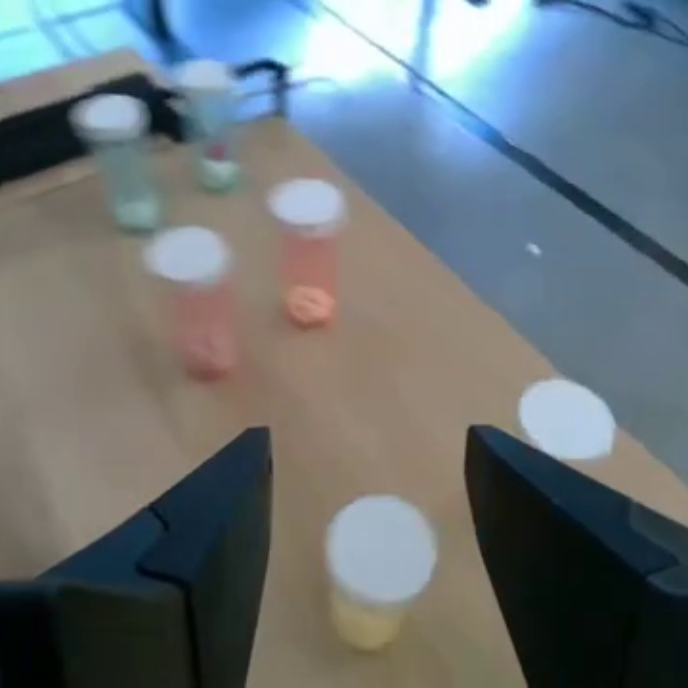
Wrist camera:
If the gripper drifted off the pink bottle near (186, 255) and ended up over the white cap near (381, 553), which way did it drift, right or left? right
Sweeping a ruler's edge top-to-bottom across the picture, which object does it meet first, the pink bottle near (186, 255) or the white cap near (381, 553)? the pink bottle
